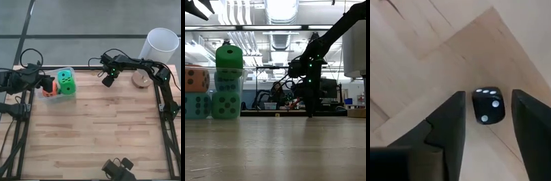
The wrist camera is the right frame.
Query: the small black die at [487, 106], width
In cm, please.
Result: 1.4 cm
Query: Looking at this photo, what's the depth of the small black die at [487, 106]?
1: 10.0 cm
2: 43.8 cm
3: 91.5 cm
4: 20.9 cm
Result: 1
